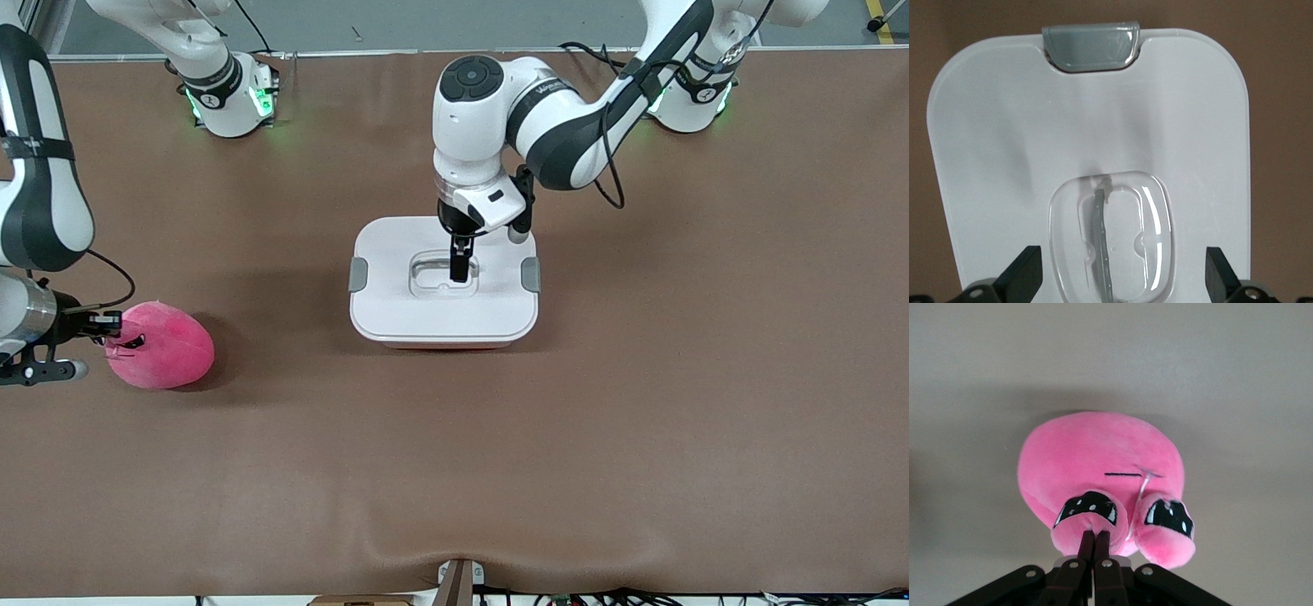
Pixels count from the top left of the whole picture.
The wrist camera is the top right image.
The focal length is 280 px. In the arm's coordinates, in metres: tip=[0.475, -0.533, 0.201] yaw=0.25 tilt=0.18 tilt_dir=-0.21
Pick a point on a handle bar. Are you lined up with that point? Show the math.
Handle bar: at (1101, 247)
Where the gripper would land: (1116, 224)
Error right in the picture: about -0.013 m
Error up in the picture: about -0.017 m
Picture right, in the arm's axes = (cos(yaw), sin(yaw)) = (cos(0.25), sin(0.25)) = (0.969, 0.247)
Picture up, in the arm's axes = (-sin(yaw), cos(yaw)) = (-0.247, 0.969)
Move = error right * picture right + error up * picture up = -0.013 * (0.969, 0.247) + (-0.017) * (-0.247, 0.969) = (-0.008, -0.020) m
New position = tip + move = (0.475, -0.533) + (-0.008, -0.020) = (0.467, -0.553) m
Length of the move = sqrt((-0.008)^2 + (-0.020)^2) = 0.022 m
Lined up (within 0.02 m)? 0.022 >= 0.02, so no
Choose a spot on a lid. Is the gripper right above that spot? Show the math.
Lid: at (1089, 125)
Where the gripper would land: (1116, 224)
Error right in the picture: about -0.017 m
Error up in the picture: about 0.079 m
Picture right, in the arm's axes = (cos(yaw), sin(yaw)) = (cos(0.25), sin(0.25)) = (0.969, 0.247)
Picture up, in the arm's axes = (-sin(yaw), cos(yaw)) = (-0.247, 0.969)
Move = error right * picture right + error up * picture up = -0.017 * (0.969, 0.247) + 0.079 * (-0.247, 0.969) = (-0.036, 0.072) m
New position = tip + move = (0.475, -0.533) + (-0.036, 0.072) = (0.439, -0.461) m
Length of the move = sqrt((-0.036)^2 + 0.072^2) = 0.080 m
Lined up (within 0.02 m)? 0.080 >= 0.02, so no
